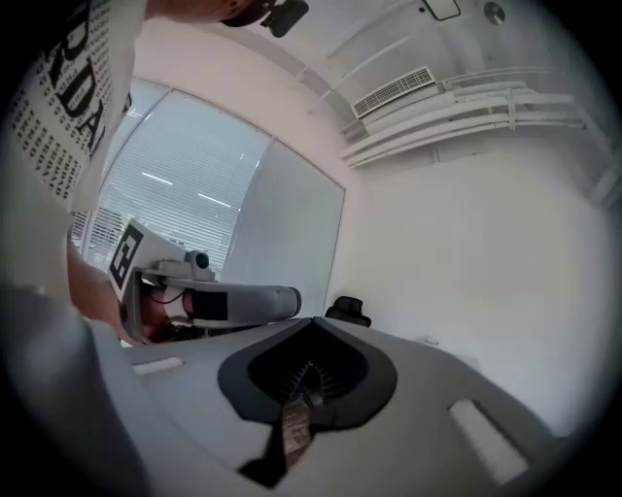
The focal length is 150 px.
> If I'm looking through this camera, how far away is the point at x=224, y=160 (meters)? No need to be exact.
1.0
> If I'm looking through this camera, how far away is the point at x=397, y=280 (meters)? No need to be exact.
1.4
> If I'm looking through this camera, how far away is the point at x=372, y=224 (meters)? No need to be exact.
1.8
> If I'm looking through this camera, how far away is the point at x=214, y=185 (meters)? No need to be exact.
1.0
> If I'm looking through this camera, how far away is the point at x=248, y=234 (meters)? No need to be exact.
1.2
> If I'm looking through this camera, how far away is the point at x=355, y=274 (meters)? No need to be exact.
1.8
